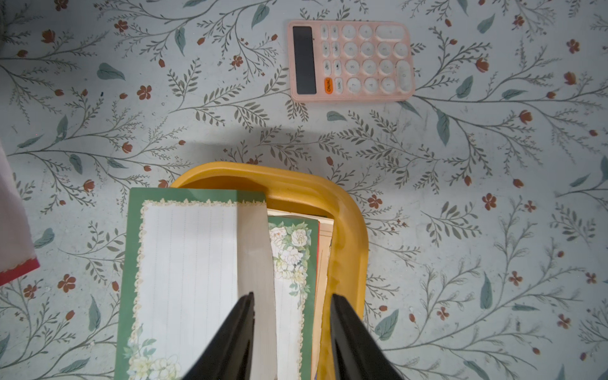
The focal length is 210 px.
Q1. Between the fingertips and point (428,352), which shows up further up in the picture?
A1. The fingertips

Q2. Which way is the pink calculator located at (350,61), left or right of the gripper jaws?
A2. Right

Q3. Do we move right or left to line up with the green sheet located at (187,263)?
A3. Left

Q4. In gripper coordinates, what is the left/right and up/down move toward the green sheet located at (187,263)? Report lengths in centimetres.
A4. Left: 8.1 centimetres, down: 3.0 centimetres

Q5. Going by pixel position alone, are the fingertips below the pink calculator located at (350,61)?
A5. Yes

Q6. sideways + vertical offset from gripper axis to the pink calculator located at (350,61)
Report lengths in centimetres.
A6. Right: 5.9 centimetres, up: 9.9 centimetres

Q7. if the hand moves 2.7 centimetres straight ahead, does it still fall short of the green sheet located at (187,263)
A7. Yes

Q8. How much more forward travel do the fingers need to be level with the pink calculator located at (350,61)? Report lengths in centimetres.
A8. 20.7 centimetres

